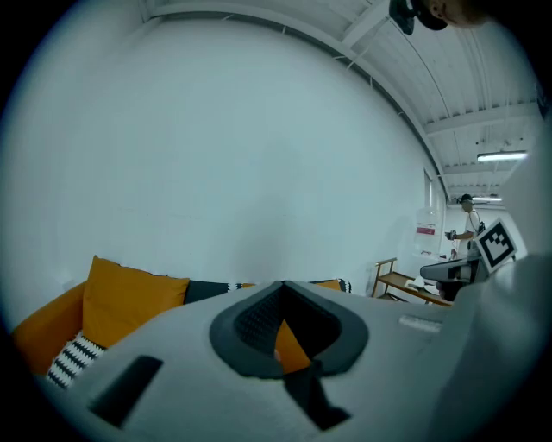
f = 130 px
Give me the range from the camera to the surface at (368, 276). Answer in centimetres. 91.0
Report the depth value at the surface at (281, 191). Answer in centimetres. 63.4
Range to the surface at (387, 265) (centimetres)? 92.4
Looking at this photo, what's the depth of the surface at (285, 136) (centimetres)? 62.9
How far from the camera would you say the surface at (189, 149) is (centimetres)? 48.2
